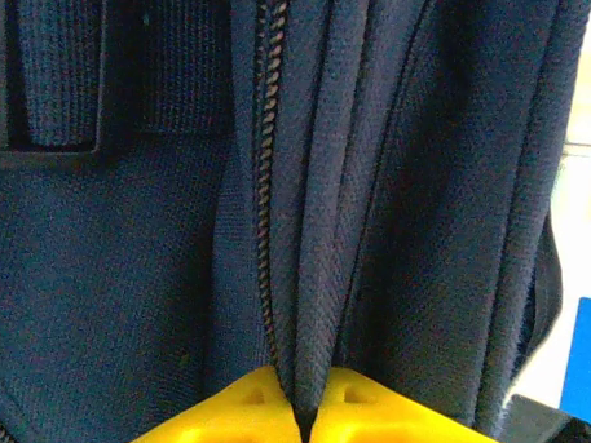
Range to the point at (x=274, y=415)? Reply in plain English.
About 0.075 m from the camera.
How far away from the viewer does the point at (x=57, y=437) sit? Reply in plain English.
It's about 0.120 m away.
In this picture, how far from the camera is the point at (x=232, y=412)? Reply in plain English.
I'd estimate 0.076 m.
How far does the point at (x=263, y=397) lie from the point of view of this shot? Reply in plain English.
That's 0.081 m.
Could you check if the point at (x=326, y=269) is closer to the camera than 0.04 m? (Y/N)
N.
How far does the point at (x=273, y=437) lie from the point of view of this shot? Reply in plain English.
Approximately 0.070 m.
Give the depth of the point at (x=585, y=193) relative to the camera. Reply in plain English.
Roughly 0.798 m.
